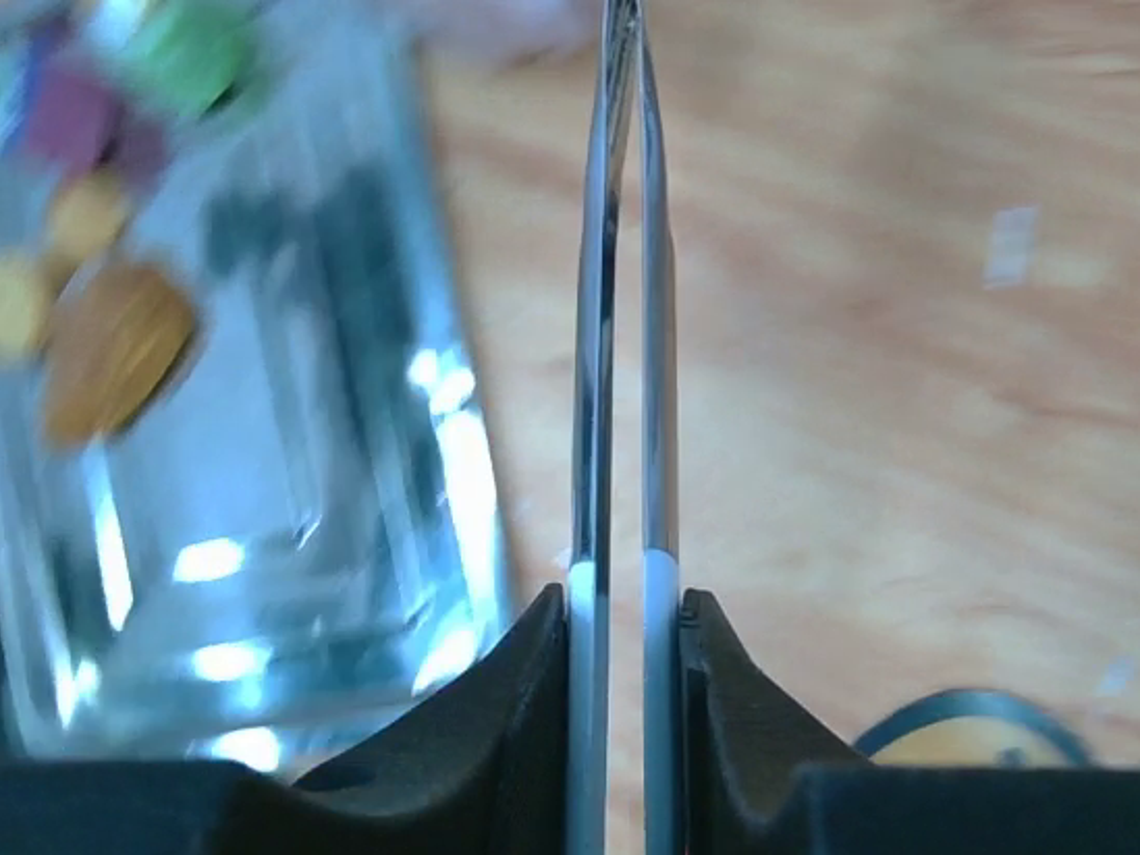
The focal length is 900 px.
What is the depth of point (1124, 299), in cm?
28.1
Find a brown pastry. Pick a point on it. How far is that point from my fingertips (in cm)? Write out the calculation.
Where the fingertips would meet: at (632, 610), depth ≈ 14.9 cm
Brown pastry: at (123, 322), depth ≈ 36.5 cm
Forward = object depth − fingertip depth = 36.5 − 14.9 = 21.6 cm
Right of the fingertips ≈ -21.8 cm
Down from the fingertips ≈ -9.0 cm
Total distance = √(forward² + right² + down²) = √(21.6² + (-21.8)² + (-9.0)²) = 32.0 cm
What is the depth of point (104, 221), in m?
0.387
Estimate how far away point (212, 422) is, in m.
0.381
